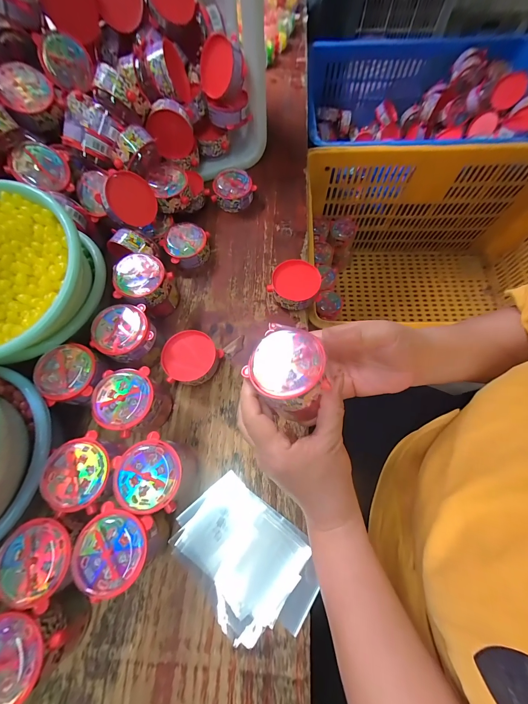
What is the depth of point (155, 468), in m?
0.255
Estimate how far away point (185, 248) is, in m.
0.402
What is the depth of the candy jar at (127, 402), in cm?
31.0
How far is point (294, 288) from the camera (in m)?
0.360
